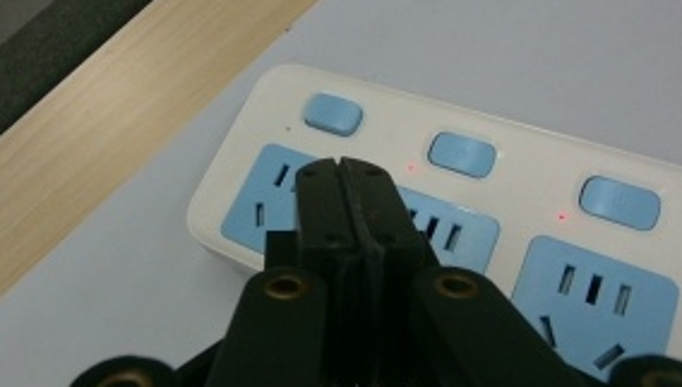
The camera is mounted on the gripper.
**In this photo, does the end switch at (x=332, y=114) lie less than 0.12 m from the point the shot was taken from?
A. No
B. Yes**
A

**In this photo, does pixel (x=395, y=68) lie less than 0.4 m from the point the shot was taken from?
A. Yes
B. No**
A

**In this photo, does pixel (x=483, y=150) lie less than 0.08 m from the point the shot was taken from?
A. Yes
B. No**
B

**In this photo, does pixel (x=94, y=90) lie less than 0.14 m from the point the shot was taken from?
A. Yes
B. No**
B

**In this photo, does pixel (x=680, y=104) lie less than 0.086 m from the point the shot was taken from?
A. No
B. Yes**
A

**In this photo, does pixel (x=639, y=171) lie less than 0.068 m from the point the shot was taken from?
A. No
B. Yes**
A

